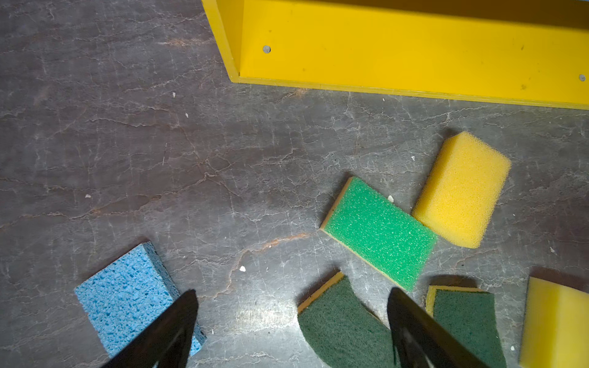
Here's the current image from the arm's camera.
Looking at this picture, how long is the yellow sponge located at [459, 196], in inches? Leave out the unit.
4.5

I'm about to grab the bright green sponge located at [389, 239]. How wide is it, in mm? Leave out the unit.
67

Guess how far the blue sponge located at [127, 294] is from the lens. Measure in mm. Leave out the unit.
209

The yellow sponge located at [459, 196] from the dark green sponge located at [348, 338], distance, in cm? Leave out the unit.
18.9

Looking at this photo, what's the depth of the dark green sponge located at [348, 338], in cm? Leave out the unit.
21.1

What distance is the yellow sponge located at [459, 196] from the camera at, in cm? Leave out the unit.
23.4

